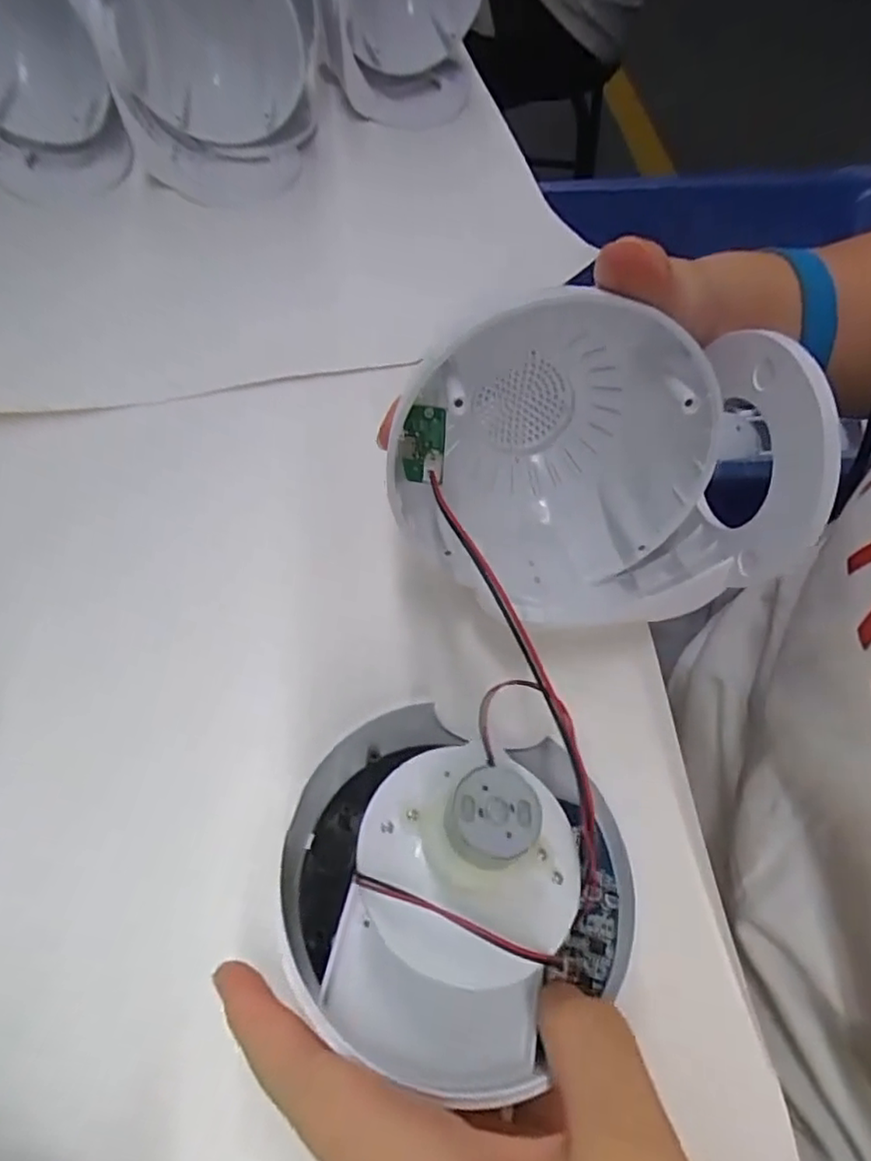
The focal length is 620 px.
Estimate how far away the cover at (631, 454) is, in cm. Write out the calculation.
Edges: (386, 457), (839, 457)
Physical size ≈ 16.2 cm
Apparent size = 839 - 386 = 453 px
Depth = focal length · physical size / apparent size = 620 · 16.2 / 453 = 22.2 cm
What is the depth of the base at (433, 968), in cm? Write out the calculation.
Edges: (433, 706), (433, 1097)
Physical size ≈ 11.2 cm
Apparent size = 1097 - 706 = 391 px
Depth = focal length · physical size / apparent size = 620 · 11.2 / 391 = 17.8 cm
